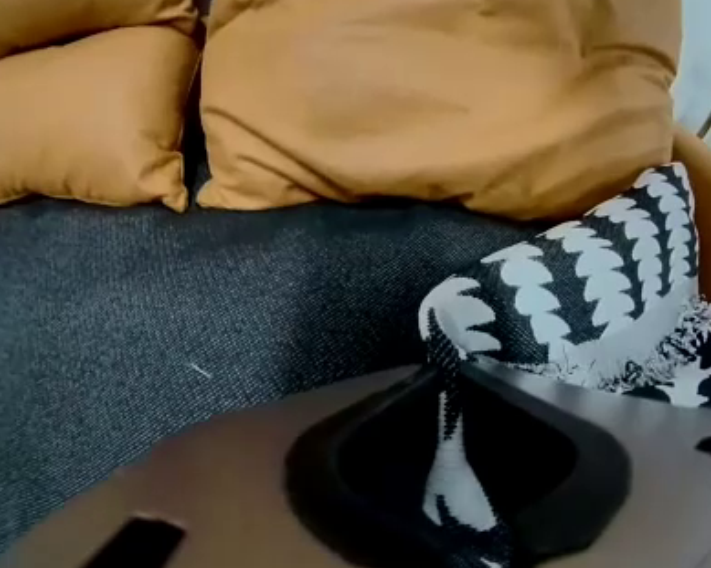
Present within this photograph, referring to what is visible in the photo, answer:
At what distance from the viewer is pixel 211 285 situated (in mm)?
178

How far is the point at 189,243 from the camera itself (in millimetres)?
199

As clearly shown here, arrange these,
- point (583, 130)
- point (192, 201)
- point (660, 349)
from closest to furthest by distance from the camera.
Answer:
point (660, 349)
point (583, 130)
point (192, 201)

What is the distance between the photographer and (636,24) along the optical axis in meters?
0.093

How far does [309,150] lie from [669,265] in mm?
319

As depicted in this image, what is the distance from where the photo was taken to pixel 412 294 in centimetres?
17.0

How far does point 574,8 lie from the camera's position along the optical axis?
10.3 cm

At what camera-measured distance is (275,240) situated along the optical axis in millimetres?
199

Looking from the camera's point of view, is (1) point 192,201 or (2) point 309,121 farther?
(1) point 192,201

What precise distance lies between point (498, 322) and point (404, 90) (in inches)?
6.41

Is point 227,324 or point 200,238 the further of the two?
point 200,238

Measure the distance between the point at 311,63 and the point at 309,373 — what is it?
7.43 inches

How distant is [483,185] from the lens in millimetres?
192

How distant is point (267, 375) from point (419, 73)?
0.676 ft

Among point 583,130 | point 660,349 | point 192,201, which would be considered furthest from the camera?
point 192,201

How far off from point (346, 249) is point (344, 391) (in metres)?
0.113

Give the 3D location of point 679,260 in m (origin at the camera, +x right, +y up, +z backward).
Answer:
(0.288, 0.007, -0.142)

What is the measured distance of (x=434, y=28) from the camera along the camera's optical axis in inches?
5.33

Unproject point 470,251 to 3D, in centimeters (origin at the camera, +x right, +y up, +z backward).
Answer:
(8.6, 2.4, -19.6)

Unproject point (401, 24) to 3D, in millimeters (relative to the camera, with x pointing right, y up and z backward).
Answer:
(18, 172, -136)

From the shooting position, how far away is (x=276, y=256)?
188 millimetres

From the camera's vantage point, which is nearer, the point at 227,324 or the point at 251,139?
the point at 227,324

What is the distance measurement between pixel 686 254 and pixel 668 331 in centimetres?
9.5
